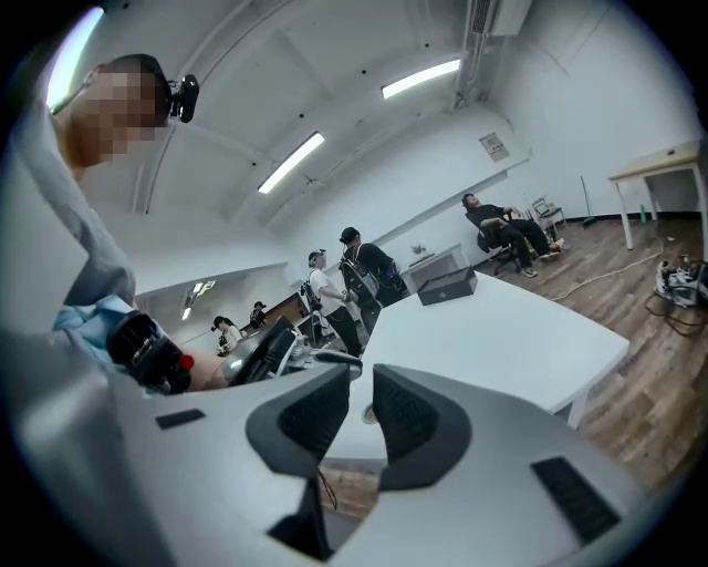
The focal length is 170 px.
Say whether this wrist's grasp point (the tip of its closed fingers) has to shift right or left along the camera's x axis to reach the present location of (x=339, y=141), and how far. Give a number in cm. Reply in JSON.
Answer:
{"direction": "left", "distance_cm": 34.5}

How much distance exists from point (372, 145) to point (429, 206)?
1635mm

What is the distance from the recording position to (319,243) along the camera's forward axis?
359.7 centimetres

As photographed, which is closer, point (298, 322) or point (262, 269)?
point (262, 269)

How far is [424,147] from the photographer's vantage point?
262.2 cm

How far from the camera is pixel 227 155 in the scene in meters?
1.657

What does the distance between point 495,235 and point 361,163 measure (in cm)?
279.7

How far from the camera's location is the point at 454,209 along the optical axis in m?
2.834

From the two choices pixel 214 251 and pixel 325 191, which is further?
pixel 325 191

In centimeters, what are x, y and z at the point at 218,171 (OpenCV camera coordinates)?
(-211.2, -164.7, 178.4)

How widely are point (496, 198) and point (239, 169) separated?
454.1 cm

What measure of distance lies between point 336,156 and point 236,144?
71.30 inches

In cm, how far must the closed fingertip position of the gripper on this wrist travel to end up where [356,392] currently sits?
40.4

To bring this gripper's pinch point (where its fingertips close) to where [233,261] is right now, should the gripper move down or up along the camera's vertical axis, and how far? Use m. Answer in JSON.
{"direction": "up", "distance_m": 0.380}

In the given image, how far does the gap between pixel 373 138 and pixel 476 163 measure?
2025mm

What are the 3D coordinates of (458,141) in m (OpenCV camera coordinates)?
(1.937, -2.726, 2.393)

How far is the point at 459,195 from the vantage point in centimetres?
272.9

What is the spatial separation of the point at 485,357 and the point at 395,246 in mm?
3129

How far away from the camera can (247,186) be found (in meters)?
2.373

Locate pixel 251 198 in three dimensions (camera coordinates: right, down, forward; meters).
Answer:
(-1.924, -1.469, 2.507)

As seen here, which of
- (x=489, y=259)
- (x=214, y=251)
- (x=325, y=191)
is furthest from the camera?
(x=325, y=191)

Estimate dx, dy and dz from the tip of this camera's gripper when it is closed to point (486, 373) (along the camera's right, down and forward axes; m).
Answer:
(0.260, 0.132, 0.153)

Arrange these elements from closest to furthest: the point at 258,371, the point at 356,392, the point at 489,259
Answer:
1. the point at 258,371
2. the point at 356,392
3. the point at 489,259

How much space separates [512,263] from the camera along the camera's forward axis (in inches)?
84.42

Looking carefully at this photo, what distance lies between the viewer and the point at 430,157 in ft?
8.674

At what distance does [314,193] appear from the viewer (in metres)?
3.399

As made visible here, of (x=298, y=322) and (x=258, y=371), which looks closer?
(x=258, y=371)
